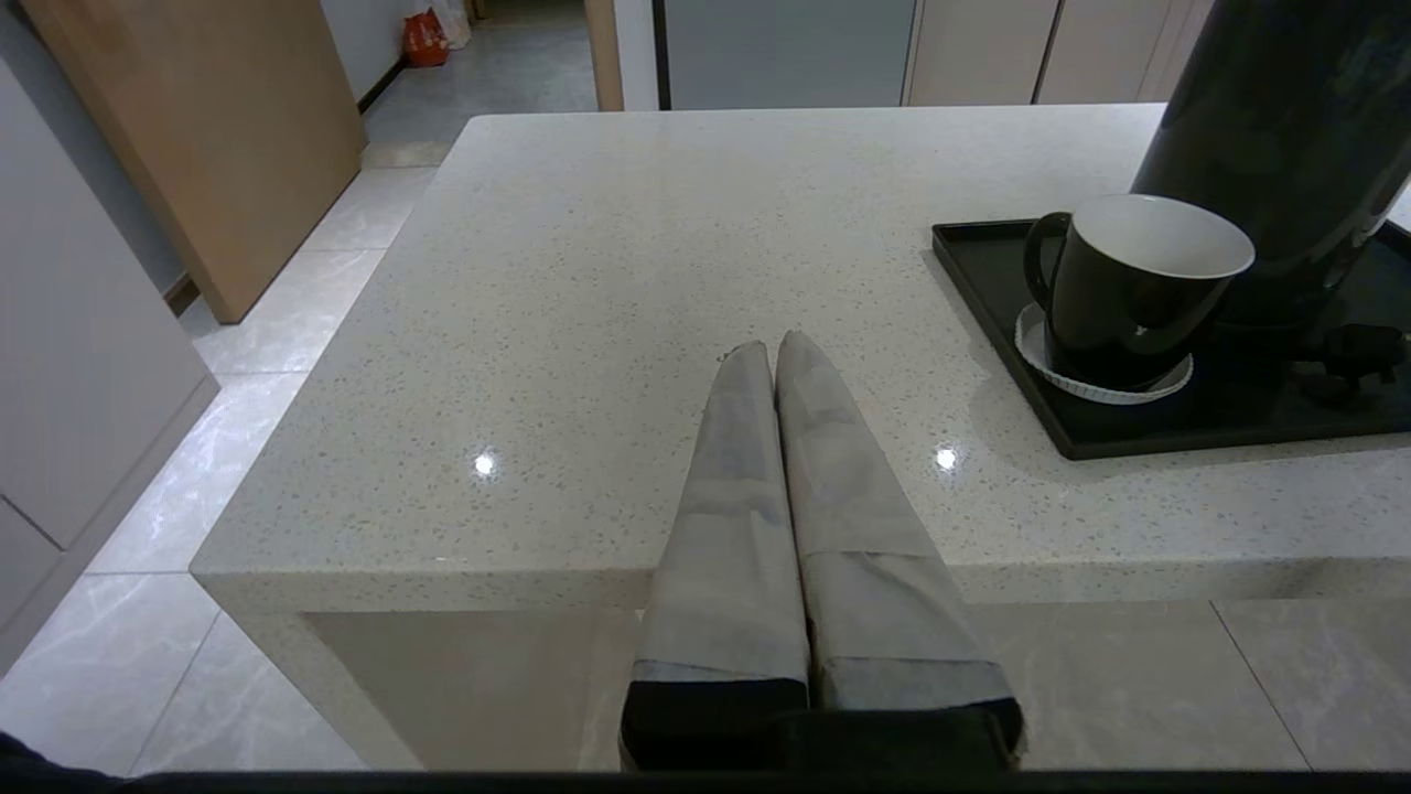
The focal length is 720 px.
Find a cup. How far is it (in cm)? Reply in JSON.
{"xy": [1153, 255], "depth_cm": 38.5}
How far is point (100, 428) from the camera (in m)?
1.210
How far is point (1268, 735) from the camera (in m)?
0.985
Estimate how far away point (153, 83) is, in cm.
145.6
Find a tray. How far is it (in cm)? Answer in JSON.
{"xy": [1241, 406], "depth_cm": 41.7}
